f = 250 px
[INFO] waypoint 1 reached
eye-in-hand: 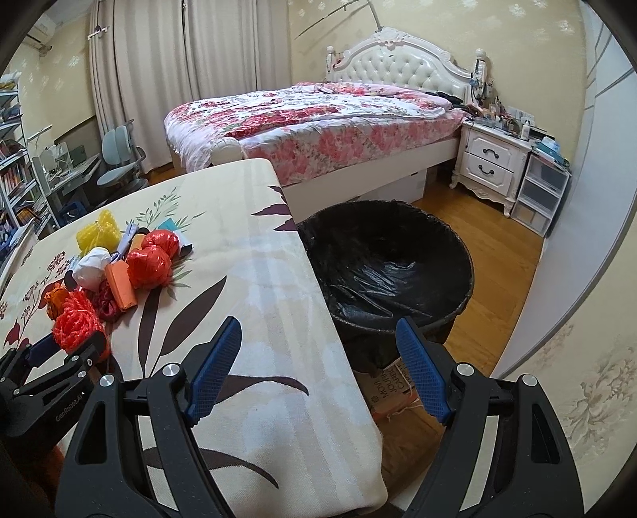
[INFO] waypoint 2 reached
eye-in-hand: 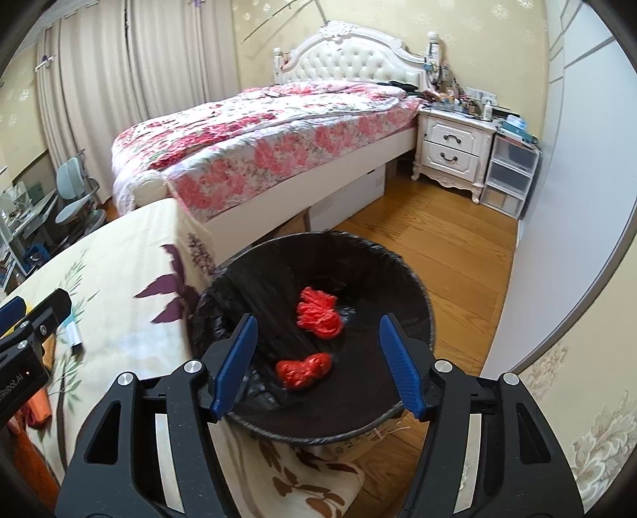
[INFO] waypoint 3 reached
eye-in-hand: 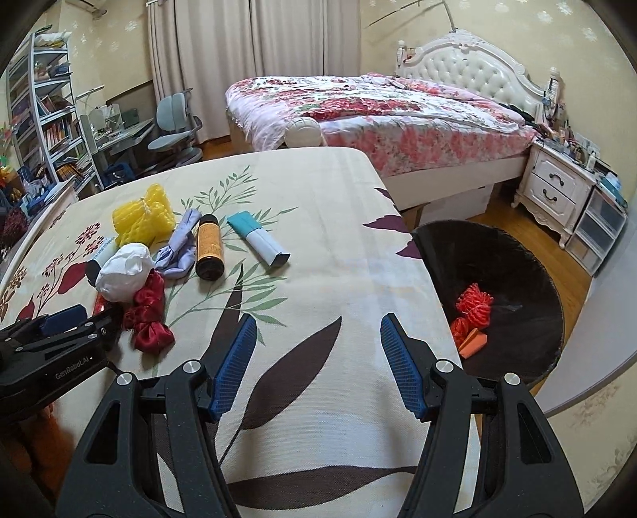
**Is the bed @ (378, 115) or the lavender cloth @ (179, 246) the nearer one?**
The lavender cloth

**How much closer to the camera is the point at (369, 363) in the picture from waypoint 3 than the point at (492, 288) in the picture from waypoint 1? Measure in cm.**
81.0cm

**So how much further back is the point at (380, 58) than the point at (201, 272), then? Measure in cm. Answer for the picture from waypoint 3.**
218.4cm

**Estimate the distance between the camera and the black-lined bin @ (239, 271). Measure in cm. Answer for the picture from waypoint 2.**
31.5cm

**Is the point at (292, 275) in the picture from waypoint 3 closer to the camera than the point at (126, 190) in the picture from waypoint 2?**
Yes

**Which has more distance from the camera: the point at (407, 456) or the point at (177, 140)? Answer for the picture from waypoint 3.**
The point at (177, 140)

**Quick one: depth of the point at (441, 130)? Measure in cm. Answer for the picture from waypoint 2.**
129.8cm

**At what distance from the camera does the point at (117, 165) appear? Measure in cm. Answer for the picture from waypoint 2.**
81.2cm

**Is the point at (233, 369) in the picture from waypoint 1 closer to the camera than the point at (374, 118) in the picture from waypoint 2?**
Yes

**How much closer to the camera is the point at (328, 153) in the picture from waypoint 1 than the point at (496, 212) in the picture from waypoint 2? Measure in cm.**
48.8cm

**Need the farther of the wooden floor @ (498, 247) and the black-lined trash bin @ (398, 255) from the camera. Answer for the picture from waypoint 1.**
The wooden floor

